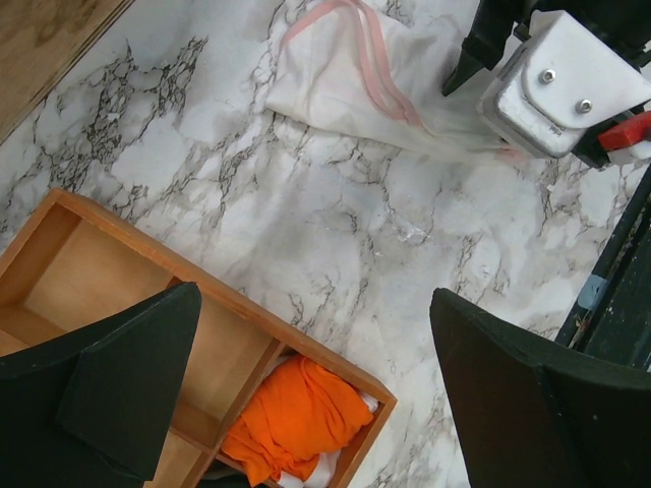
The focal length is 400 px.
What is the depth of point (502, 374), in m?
0.086
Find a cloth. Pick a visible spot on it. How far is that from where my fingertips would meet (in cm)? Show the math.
Where the fingertips would meet: at (311, 299), depth ≈ 14.9 cm
Cloth: at (303, 414), depth ≈ 26.3 cm
Forward = object depth − fingertip depth = 26.3 − 14.9 = 11.4 cm
Right of the fingertips ≈ -1.0 cm
Down from the fingertips ≈ 9.1 cm
Distance = √(forward² + right² + down²) = √(11.4² + (-1.0)² + 9.1²) = 14.6 cm
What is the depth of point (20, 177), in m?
0.281
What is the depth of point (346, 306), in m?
0.316
